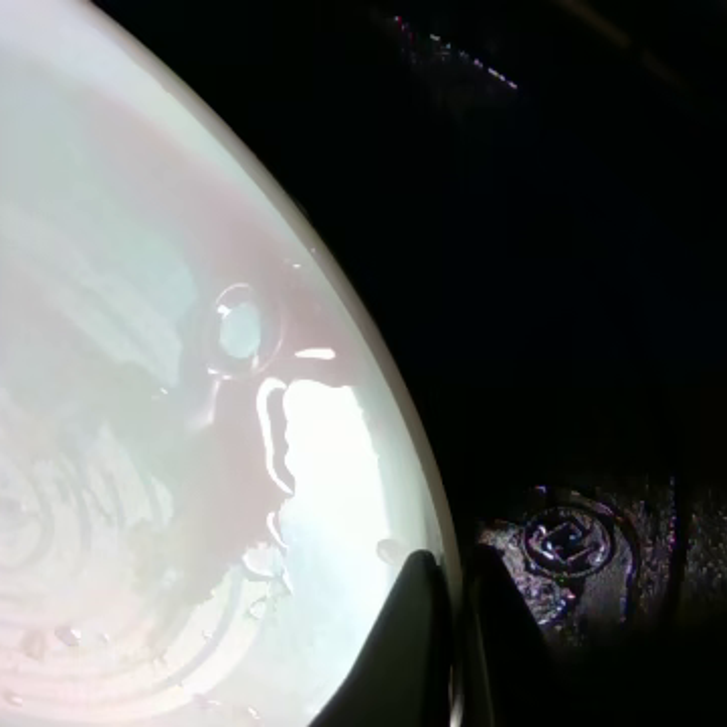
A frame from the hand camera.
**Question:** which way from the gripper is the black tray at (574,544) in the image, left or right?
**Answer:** right

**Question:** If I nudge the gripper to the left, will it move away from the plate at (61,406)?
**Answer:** no

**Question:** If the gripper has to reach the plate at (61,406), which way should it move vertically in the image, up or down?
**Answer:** up

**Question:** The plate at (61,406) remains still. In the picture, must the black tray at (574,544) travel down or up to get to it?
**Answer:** up

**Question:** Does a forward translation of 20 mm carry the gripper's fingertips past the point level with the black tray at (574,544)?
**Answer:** yes

